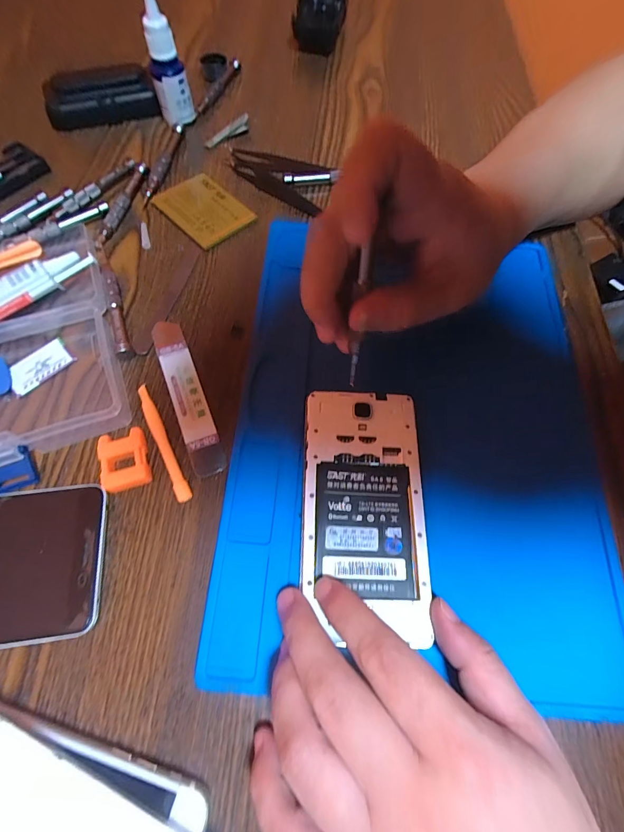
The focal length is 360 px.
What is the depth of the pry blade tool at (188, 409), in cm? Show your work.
Edges: (162, 321), (214, 474)
Physical span across the view ≈ 10.7 cm
Span in pixels = √((214 − 162)² + (474 − 321)²) = 162 px
Depth = focal length × physical span / span in pixels = 360 × 10.7 / 162 = 23.8 cm
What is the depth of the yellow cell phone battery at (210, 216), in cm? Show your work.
Edges: (151, 203), (256, 218)
Physical span across the view ≈ 8.9 cm
Span in pixels = √((256 − 151)² + (218 − 203)²) = 106 px
Depth = focal length × physical span / span in pixels = 360 × 8.9 / 106 = 30.2 cm
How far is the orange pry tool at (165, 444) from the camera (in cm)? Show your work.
Edges: (138, 388), (187, 502)
Physical span across the view ≈ 7.7 cm
Span in pixels = √((187 − 138)² + (502 − 388)²) = 124 px
Depth = focal length × physical span / span in pixels = 360 × 7.7 / 124 = 22.4 cm
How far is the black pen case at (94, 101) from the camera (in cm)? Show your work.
Edges: (44, 105), (154, 89)
Physical span across the view ≈ 10.4 cm
Span in pixels = √((154 − 44)² + (105 − 89)²) = 111 px
Depth = focal length × physical span / span in pixels = 360 × 10.4 / 111 = 33.7 cm
